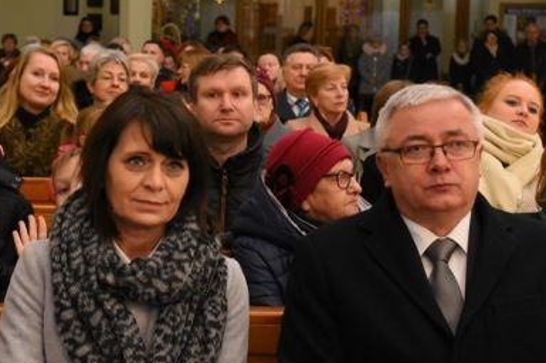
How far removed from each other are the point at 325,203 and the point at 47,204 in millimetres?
1953

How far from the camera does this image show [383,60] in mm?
22400

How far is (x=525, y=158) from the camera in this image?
16.7 feet

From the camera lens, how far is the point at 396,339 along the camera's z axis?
9.30ft

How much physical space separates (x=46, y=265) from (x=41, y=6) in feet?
64.7

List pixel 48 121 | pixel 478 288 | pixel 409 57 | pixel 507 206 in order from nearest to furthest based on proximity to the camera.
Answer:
pixel 478 288 → pixel 507 206 → pixel 48 121 → pixel 409 57

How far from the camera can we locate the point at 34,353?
287 centimetres

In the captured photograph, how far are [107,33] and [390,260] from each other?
20.7 m

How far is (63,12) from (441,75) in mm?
6579

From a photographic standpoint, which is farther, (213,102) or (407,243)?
(213,102)

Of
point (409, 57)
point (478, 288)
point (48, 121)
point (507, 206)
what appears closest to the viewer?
point (478, 288)

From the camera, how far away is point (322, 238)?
9.76ft

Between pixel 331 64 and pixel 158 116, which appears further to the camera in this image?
pixel 331 64

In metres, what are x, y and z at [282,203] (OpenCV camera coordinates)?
(0.03, 0.06, 3.98)

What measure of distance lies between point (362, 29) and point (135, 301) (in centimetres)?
2275

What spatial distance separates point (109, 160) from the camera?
2.97m

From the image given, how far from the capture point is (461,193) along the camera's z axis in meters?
2.92

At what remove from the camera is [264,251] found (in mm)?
3739

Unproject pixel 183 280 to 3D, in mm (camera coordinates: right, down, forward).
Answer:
(-183, 202, 2856)

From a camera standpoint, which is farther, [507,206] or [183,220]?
[507,206]

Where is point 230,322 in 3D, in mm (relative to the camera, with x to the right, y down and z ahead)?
(-91, 300, 2972)

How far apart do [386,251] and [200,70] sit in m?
2.50

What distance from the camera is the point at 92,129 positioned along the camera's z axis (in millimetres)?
3040
